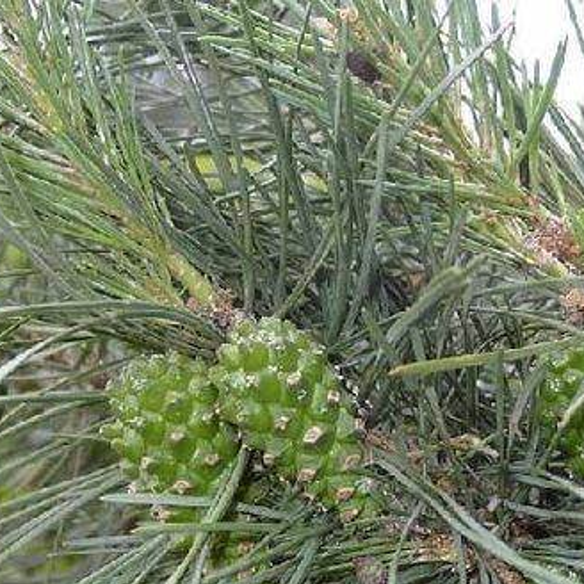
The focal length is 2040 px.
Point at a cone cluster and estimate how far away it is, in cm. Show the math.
Pixel: (243, 410)
Edges: (111, 403), (356, 428)
Apparent size = sqrt((356 - 111)^2 + (428 - 403)^2) = 246 px
Physical size: about 4.3 cm
Distance = focal length * physical size / apparent size = 2040 * 4.3 / 246 = 35.7 cm
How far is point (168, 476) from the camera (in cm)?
35.9
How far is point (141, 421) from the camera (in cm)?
35.8
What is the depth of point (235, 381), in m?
0.353
